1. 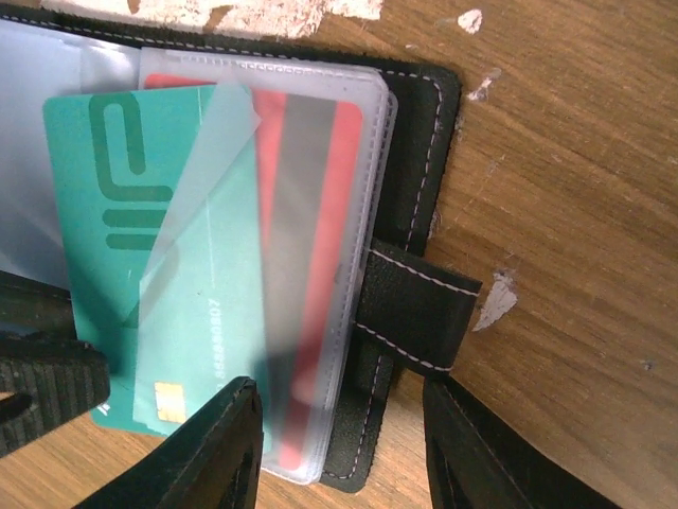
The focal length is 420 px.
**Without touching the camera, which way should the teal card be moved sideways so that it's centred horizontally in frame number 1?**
right

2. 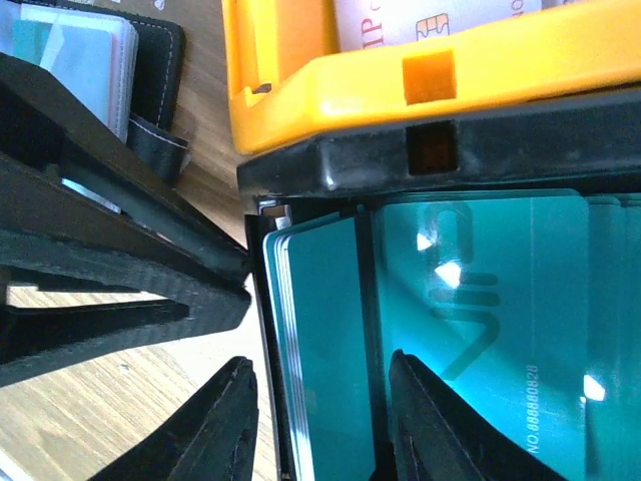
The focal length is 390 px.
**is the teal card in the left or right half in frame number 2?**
right

